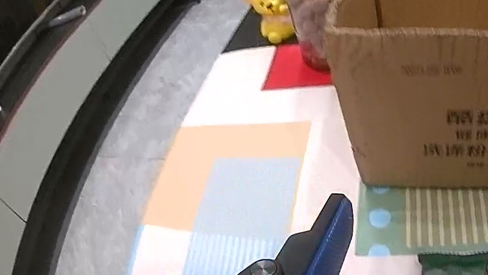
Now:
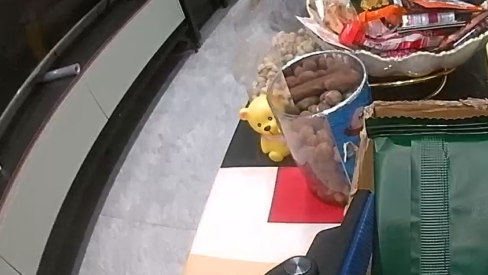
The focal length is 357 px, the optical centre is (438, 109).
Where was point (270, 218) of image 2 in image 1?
[264, 87]
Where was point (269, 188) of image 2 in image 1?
[266, 64]
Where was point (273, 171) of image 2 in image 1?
[271, 50]
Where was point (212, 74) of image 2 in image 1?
[214, 20]
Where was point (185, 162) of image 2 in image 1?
[185, 99]
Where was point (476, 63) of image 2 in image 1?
out of view
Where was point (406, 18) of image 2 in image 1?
out of view
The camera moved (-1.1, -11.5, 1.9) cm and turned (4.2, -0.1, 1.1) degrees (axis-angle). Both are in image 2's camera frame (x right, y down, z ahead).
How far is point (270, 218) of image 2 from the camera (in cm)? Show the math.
Same point in image 1: (264, 87)
Lens distortion: too large to triangulate
Depth: about 35.3 cm
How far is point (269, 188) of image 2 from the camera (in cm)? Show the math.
Same point in image 1: (266, 64)
Lens distortion: too large to triangulate
Depth: about 38.2 cm
